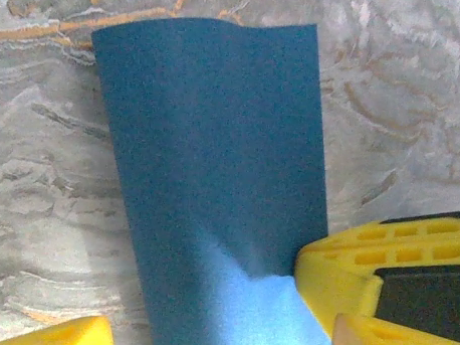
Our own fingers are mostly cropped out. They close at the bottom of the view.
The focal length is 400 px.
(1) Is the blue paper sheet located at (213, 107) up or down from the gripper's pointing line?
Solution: up
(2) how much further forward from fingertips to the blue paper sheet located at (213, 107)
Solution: approximately 4cm
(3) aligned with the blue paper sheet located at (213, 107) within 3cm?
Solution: no
